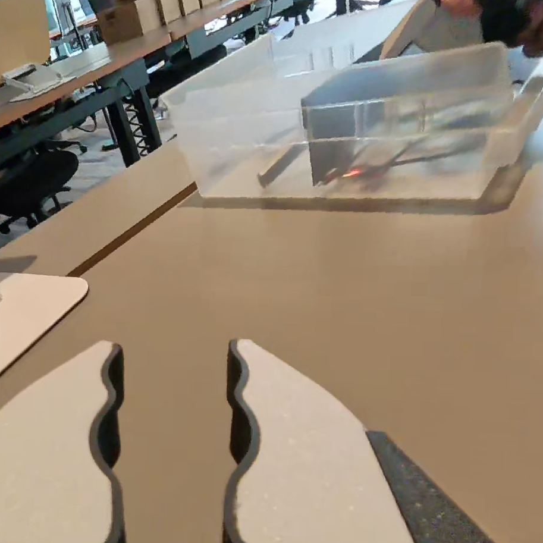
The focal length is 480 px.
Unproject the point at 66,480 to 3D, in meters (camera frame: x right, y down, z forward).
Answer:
(-0.034, 0.035, 0.070)

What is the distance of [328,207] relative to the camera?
18.23 inches

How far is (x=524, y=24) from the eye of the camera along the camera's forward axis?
440mm

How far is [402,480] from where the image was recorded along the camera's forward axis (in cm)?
8.1

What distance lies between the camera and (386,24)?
586mm

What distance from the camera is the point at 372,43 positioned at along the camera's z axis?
0.596 metres

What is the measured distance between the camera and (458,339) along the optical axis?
0.284 m

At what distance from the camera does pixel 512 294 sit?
31.2 centimetres

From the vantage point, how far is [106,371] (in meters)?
0.103

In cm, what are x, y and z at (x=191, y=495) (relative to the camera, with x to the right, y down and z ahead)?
(-3.8, 10.8, 20.9)

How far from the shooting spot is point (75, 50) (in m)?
4.295
